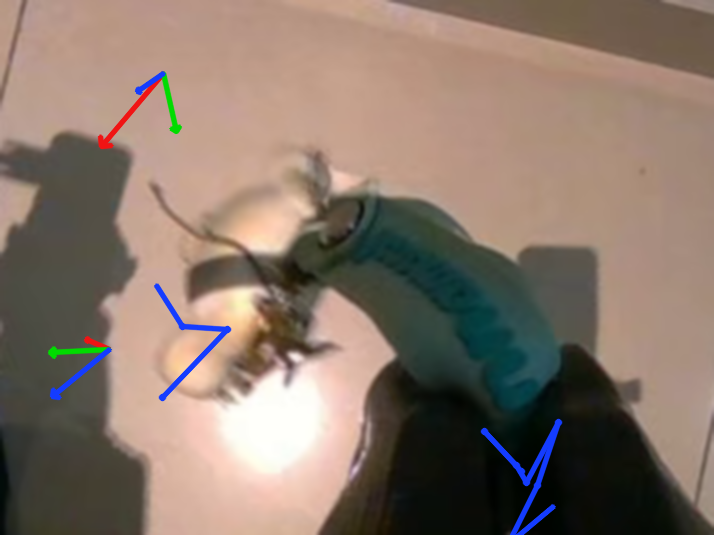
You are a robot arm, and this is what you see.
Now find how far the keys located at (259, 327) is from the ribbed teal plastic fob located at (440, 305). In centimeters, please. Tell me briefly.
They're about 54.8cm apart.
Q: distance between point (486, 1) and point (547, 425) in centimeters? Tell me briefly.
It comes to 59.0cm.
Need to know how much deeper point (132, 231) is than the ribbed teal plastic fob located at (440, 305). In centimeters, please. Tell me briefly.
58.5cm behind.
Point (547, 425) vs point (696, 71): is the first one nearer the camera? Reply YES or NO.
YES.
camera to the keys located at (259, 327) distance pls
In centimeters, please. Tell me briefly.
Roughly 61.8cm.
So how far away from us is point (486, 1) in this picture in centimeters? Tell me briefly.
Estimated at 61.8cm.
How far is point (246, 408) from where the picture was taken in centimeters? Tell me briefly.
Roughly 65.0cm.
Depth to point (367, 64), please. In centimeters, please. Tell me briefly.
That's 65.8cm.
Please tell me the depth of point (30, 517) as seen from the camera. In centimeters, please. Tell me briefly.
It's roughly 65.1cm from the lens.
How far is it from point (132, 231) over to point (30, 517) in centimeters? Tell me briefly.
Close to 22.8cm.
